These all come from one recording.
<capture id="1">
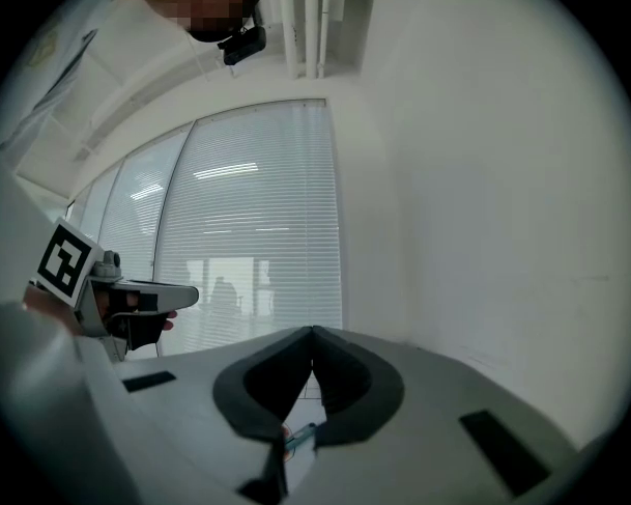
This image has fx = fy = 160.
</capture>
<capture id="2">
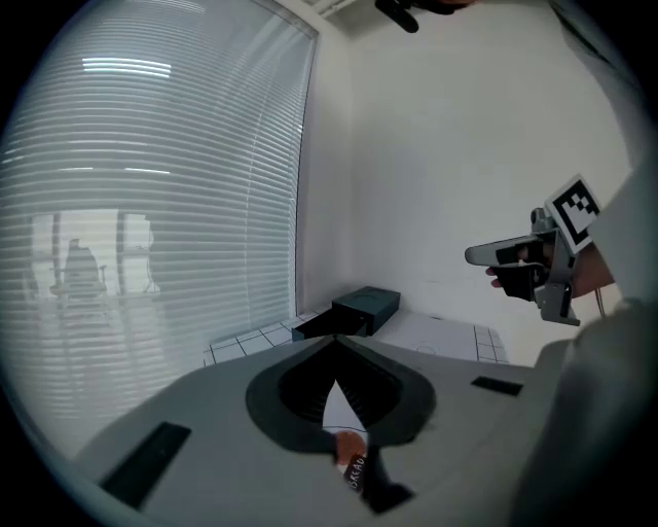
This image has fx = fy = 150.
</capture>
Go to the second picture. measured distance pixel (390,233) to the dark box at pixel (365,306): 0.317 m
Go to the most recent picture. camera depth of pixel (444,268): 0.467 m
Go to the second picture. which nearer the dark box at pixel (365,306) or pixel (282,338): Pixel (282,338)
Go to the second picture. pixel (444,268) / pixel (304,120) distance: 0.738 m
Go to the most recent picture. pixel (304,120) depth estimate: 0.457 m
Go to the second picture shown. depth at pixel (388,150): 0.563 m
